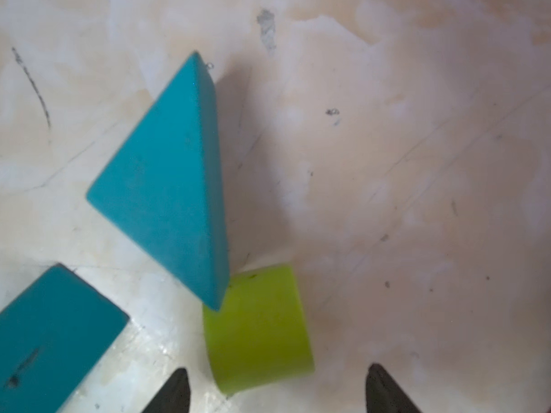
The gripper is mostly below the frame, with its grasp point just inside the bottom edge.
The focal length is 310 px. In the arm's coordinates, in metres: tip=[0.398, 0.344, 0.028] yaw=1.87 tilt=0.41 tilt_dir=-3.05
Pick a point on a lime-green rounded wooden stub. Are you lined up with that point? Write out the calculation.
Lime-green rounded wooden stub: at (259, 326)
Going straight down, the gripper lands at: (274, 391)
Error right in the picture: about -0.005 m
Error up in the picture: about 0.021 m
Picture right, in the arm's axes = (cos(yaw), sin(yaw)) = (cos(1.87), sin(1.87)) = (-0.295, 0.956)
Picture up, in the arm's axes = (-sin(yaw), cos(yaw)) = (-0.956, -0.295)
Move = error right * picture right + error up * picture up = -0.005 * (-0.295, 0.956) + 0.021 * (-0.956, -0.295) = (-0.019, -0.011) m
Goal = tip + move = (0.398, 0.344) + (-0.019, -0.011) = (0.379, 0.333) m
Length of the move = sqrt((-0.019)^2 + (-0.011)^2) = 0.022 m
Lined up (within 0.02 m)? 0.022 >= 0.02, so no
